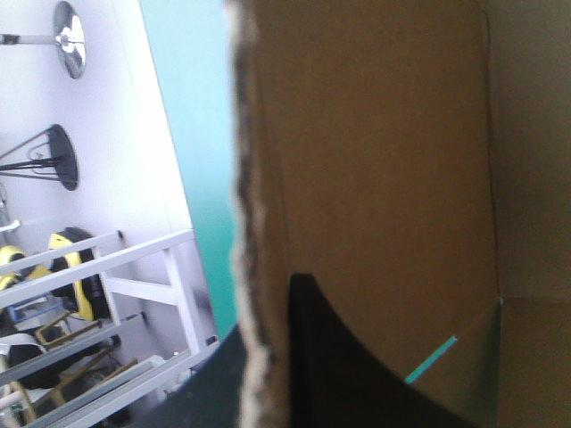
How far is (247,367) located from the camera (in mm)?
75

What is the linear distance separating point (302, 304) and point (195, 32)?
17.46 inches

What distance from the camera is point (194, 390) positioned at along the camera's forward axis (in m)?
0.068

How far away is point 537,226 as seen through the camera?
0.283m

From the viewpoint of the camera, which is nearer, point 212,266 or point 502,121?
point 502,121

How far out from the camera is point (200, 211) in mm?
564

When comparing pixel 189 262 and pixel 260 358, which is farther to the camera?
pixel 189 262

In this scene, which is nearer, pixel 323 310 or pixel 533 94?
pixel 323 310

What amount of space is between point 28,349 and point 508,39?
142.85 inches

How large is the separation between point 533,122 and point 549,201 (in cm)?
4.9

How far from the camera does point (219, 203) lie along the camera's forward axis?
0.530 m

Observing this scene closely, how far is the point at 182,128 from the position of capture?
545 millimetres

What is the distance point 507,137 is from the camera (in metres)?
0.283

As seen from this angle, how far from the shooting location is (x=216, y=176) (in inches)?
20.51

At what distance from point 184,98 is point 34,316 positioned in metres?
3.386

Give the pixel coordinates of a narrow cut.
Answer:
(433,359)

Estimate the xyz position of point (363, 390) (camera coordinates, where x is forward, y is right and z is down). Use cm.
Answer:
(6.7, 1.2, 3.0)

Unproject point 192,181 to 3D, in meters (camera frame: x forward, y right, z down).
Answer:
(0.561, -0.114, -0.013)
